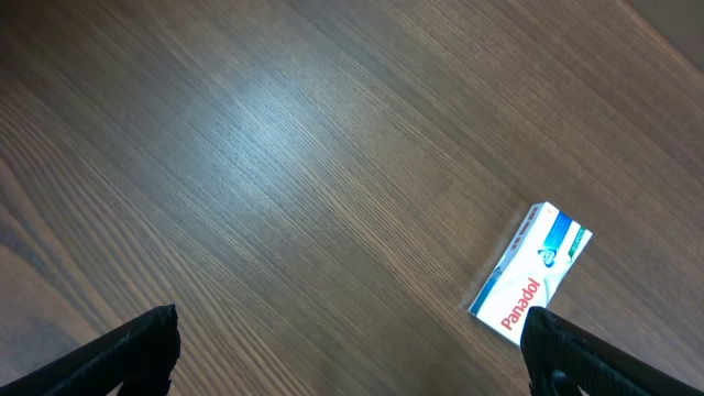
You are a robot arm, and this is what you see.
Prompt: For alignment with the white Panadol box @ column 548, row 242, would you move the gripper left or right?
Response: It's right for the white Panadol box.

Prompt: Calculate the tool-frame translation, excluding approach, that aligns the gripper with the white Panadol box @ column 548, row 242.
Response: The gripper should go 17.1 cm right and 9.8 cm down.

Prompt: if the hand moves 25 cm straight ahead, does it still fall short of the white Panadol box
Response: No.

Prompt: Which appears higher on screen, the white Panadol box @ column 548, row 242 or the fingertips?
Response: In the photo, the white Panadol box @ column 548, row 242 appears higher than the fingertips.

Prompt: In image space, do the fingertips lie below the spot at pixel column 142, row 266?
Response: Yes.

